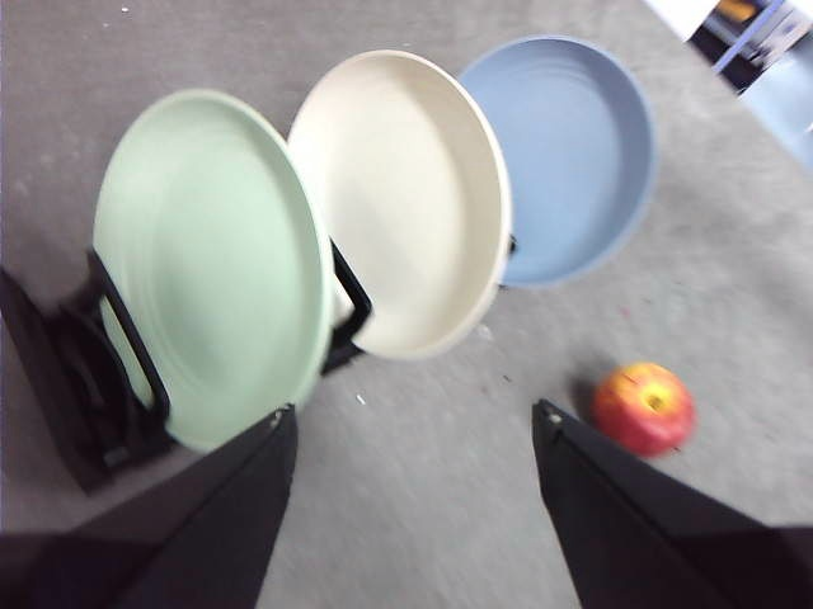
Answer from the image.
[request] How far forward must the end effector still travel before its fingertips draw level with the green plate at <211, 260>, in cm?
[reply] Roughly 23.2 centimetres.
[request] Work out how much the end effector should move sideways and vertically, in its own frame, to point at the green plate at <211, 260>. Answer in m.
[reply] It's 0.125 metres to the left and 0.026 metres down in the gripper's frame.
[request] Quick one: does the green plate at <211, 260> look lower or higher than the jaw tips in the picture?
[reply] In the picture, the green plate at <211, 260> appears higher than the jaw tips.
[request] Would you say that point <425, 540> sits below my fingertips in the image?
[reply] Yes.
